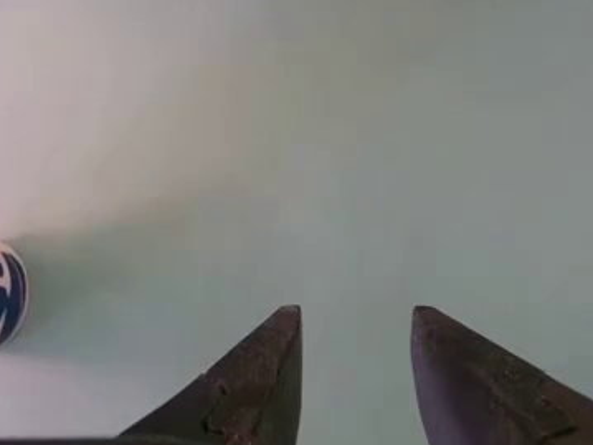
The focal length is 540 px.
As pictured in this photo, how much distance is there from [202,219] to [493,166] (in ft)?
0.464

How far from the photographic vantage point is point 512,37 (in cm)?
22.6

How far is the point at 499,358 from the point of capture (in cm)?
7.9

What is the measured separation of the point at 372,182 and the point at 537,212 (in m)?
0.071

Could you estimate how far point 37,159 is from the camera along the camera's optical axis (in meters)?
0.320

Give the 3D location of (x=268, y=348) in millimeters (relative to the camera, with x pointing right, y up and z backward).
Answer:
(-4, -20, -84)

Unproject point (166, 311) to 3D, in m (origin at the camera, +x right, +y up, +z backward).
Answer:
(-0.067, -0.046, -0.276)

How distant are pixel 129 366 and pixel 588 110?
0.248m

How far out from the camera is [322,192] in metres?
0.251

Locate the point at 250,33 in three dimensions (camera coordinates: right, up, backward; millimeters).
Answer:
(-23, 96, -274)

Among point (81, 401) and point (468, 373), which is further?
point (81, 401)

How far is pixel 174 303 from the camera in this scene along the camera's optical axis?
0.274 m

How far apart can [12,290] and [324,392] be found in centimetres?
18.4

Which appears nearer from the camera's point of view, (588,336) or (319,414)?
(588,336)

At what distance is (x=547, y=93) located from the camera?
0.219 m

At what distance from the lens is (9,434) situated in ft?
1.004

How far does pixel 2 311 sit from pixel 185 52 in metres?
0.173

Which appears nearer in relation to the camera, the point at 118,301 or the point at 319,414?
the point at 319,414

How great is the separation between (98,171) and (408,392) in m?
0.203

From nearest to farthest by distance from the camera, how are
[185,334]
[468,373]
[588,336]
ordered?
[468,373], [588,336], [185,334]

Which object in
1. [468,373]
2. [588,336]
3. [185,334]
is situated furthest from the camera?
[185,334]

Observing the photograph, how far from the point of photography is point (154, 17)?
11.75 inches

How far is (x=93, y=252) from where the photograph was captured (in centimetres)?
29.7
